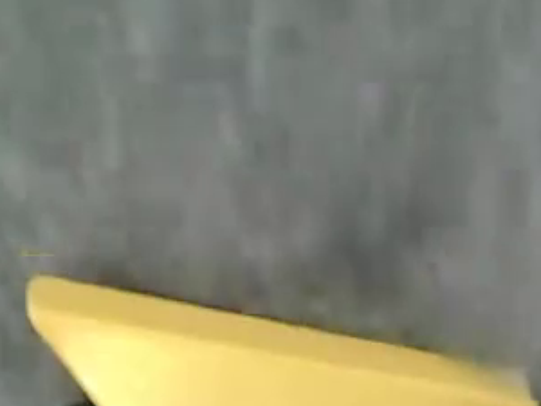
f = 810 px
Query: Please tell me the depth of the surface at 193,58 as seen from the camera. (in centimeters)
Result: 9.4 centimeters
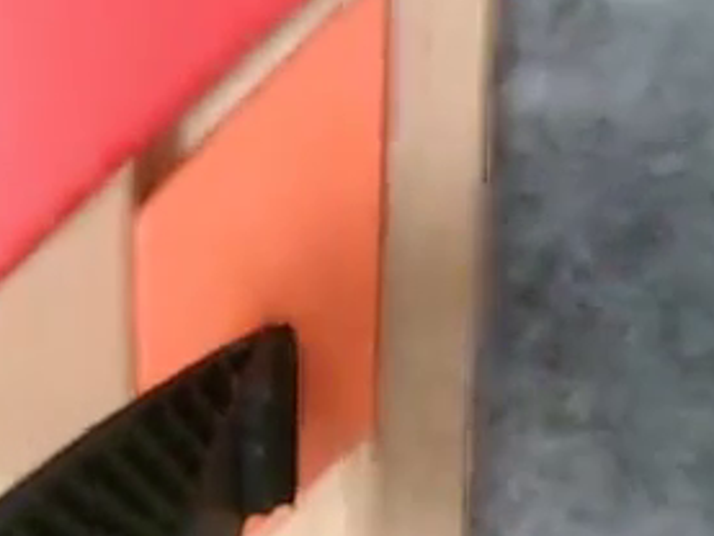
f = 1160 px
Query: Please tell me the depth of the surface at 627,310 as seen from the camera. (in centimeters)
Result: 13.5 centimeters
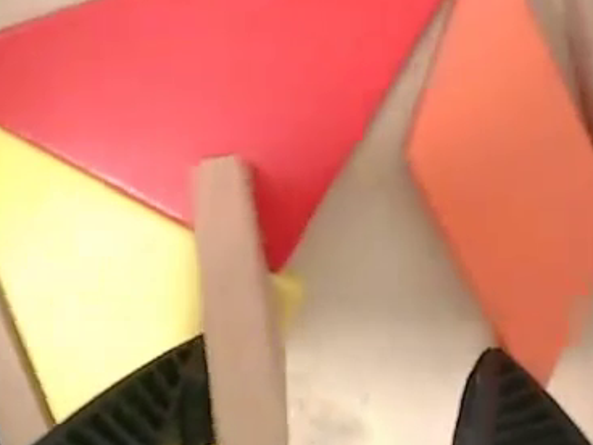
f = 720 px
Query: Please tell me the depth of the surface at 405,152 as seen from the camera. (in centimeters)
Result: 12.1 centimeters
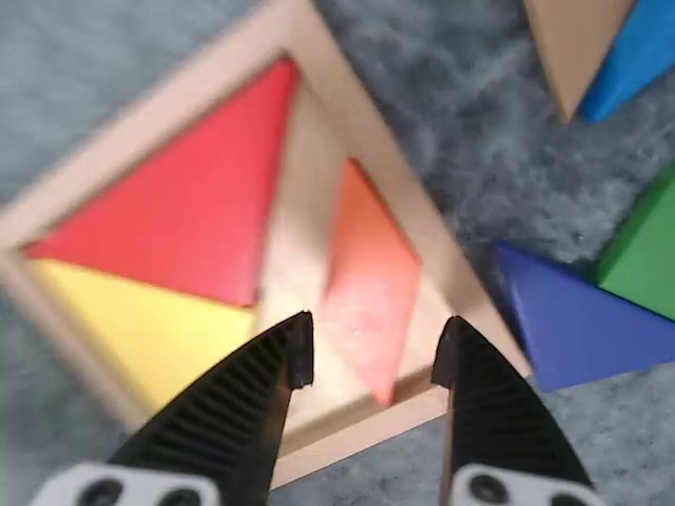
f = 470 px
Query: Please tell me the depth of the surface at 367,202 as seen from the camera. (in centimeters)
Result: 13.4 centimeters
